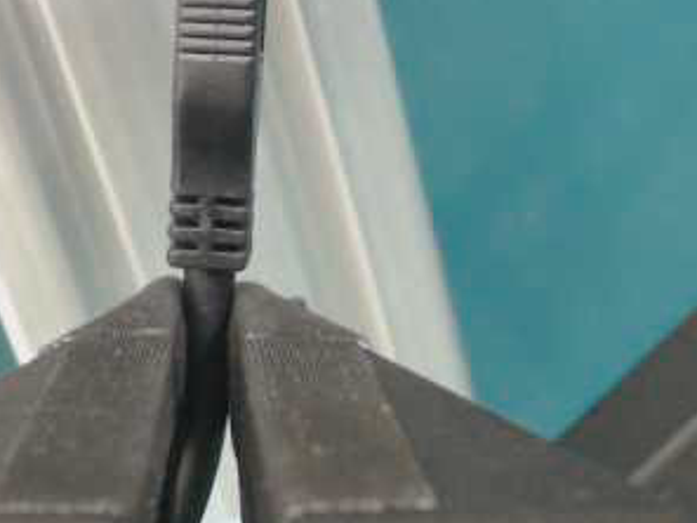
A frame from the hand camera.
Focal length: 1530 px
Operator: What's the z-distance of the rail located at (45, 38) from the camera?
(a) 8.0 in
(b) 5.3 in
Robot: (a)
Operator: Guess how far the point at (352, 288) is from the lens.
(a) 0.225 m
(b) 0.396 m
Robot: (a)
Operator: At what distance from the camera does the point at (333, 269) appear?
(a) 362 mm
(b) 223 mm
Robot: (b)
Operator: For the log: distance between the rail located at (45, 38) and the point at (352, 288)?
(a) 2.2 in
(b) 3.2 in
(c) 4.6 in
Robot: (a)
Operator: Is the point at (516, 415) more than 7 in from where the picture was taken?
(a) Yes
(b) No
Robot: (a)
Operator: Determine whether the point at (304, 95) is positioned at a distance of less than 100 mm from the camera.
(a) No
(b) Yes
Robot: (a)
